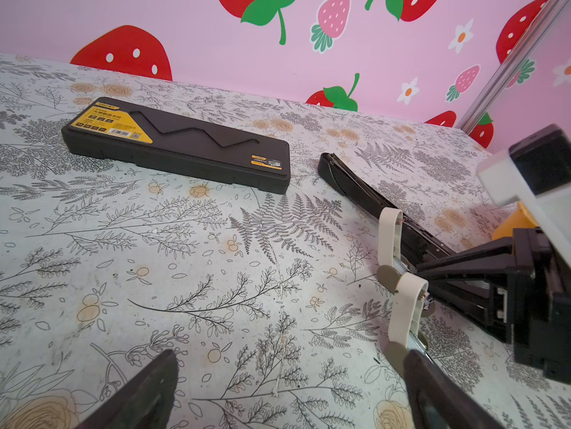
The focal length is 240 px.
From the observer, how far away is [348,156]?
43.0cm

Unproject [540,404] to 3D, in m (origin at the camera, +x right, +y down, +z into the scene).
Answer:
(0.234, 0.162, 0.205)

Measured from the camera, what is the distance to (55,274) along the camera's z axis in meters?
0.19

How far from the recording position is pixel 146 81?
428 millimetres

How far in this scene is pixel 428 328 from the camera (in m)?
0.23

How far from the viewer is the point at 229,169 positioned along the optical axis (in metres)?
0.29

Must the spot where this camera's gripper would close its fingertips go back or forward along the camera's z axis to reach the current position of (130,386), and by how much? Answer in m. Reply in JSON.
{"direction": "back", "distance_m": 0.019}

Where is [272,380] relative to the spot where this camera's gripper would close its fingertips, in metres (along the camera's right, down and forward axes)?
(-0.011, 0.059, 0.079)

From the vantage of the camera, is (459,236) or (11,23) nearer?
(459,236)

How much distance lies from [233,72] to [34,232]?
42.6cm

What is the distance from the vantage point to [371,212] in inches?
12.44

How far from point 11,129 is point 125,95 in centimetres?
14.5

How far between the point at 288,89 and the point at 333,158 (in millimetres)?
290

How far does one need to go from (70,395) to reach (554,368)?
304 mm

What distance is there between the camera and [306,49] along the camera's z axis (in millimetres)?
514

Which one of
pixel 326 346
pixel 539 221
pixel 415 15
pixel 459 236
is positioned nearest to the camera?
pixel 539 221

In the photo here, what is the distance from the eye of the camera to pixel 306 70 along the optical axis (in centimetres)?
54.0

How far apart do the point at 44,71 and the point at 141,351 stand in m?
0.43

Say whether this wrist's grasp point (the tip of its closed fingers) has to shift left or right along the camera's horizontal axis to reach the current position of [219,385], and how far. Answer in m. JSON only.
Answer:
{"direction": "left", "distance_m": 0.048}

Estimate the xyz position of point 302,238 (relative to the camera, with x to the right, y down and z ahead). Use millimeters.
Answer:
(19, 26, 270)

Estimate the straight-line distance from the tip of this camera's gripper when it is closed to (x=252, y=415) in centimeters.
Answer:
9.8

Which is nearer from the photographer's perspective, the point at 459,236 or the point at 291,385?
the point at 291,385

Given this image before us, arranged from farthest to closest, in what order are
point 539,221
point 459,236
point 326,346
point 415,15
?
point 415,15 → point 459,236 → point 326,346 → point 539,221

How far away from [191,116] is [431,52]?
593mm

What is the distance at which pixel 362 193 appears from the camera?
320 millimetres

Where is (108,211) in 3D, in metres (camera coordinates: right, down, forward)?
(-0.170, -0.002, 0.235)

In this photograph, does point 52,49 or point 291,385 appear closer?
point 291,385
